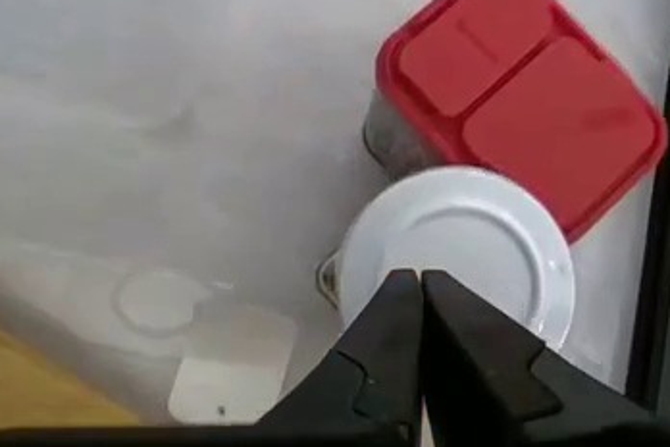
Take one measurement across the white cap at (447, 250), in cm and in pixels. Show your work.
Real size ≈ 4.6 cm
Opposite edges: (346, 239), (570, 264)
Size in pixels = √((570 - 346)² + (264 - 239)²) = 225 px
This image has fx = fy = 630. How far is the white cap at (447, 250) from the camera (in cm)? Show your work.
Distance = focal length × real size / size in pixels = 630 × 4.6 / 225 = 12.9 cm
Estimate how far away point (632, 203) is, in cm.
23.3
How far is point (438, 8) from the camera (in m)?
0.15
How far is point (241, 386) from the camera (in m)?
0.21
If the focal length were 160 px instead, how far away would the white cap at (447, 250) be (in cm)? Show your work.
Distance = focal length × real size / size in pixels = 160 × 4.6 / 225 = 3.3 cm
